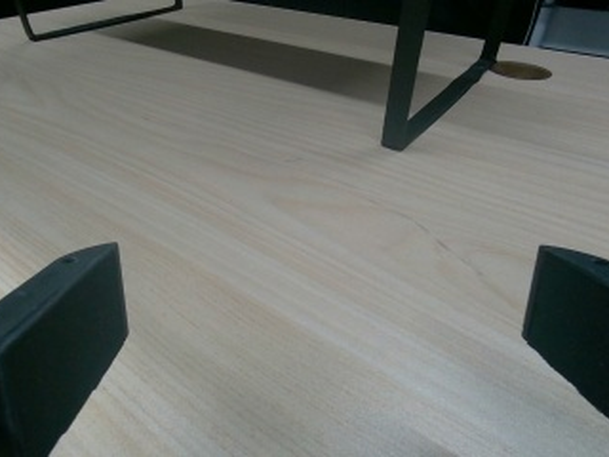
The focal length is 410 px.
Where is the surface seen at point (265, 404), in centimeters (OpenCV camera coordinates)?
(-1.5, 6.7, 15.5)

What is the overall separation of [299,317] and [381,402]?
0.169 feet

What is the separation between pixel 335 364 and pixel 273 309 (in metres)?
0.04

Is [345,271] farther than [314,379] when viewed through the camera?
Yes

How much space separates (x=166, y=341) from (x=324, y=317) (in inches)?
2.79

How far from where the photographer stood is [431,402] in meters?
0.16

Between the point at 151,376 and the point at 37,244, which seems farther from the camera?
the point at 37,244

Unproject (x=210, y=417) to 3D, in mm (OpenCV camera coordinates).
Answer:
(-35, 70, 150)

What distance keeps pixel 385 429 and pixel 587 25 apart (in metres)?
1.97

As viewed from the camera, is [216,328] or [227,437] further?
[216,328]

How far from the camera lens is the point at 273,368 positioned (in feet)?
0.55

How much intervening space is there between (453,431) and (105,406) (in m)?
0.13

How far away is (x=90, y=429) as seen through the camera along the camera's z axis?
14.7 cm

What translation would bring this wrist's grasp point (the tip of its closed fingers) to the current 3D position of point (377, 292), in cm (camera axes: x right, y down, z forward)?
(3.2, 2.3, 9.2)

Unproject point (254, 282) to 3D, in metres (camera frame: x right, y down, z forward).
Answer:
(-0.025, 0.027, 0.205)

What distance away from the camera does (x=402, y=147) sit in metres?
0.32

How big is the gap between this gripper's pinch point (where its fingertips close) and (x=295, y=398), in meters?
0.07

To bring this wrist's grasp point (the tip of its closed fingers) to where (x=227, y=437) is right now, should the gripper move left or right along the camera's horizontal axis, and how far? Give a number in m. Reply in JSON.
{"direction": "left", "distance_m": 0.031}

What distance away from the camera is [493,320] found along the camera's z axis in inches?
7.59

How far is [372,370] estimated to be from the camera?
0.556 feet

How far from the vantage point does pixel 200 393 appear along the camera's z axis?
0.518 ft

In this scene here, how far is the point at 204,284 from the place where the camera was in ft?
0.67

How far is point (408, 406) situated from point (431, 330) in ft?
0.13

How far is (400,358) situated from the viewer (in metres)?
0.17
